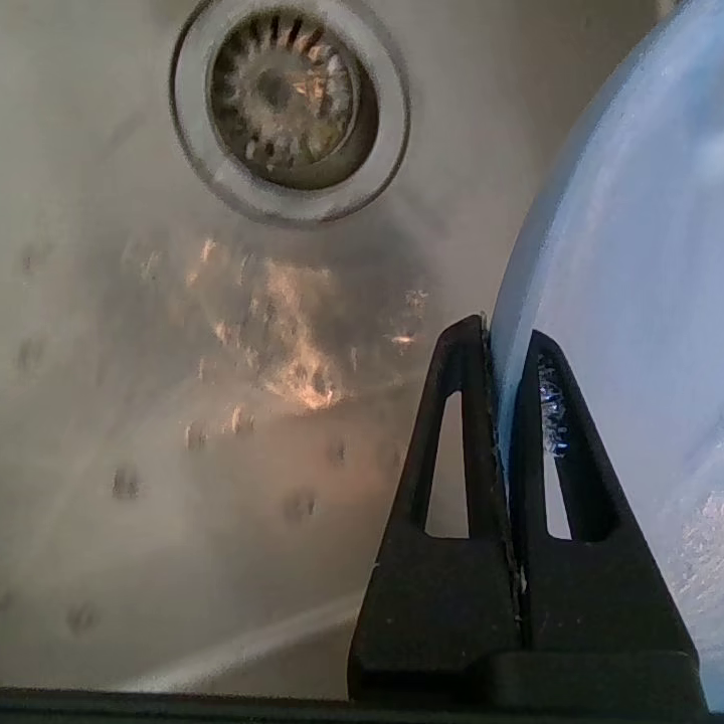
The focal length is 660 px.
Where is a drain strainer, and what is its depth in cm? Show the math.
Location: (289, 102)
Endpoints: (174, 111), (406, 111)
Apparent size = 406 - 174 = 232 px
Actual size: about 11.5 cm
Distance = focal length * actual size / apparent size = 660 * 11.5 / 232 = 32.7 cm
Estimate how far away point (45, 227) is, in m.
0.278
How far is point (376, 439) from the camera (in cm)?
36.1
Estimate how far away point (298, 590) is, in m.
0.350
